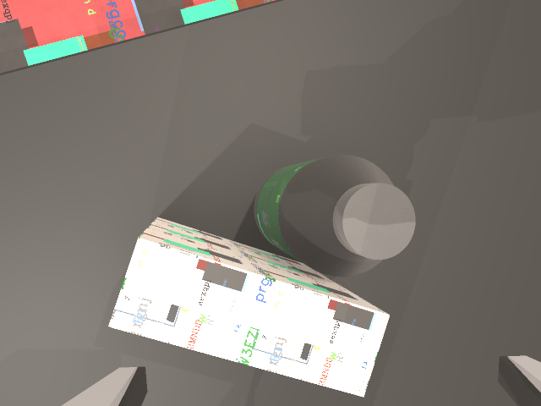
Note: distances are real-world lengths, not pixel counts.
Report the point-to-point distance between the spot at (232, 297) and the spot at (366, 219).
Approx. 2.3 in

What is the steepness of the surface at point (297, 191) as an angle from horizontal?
Approx. 61 deg

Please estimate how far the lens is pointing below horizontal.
Approx. 80 deg

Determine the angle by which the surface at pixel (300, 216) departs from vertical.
Approx. 29 deg

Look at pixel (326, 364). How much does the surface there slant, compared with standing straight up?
Approx. 90 deg

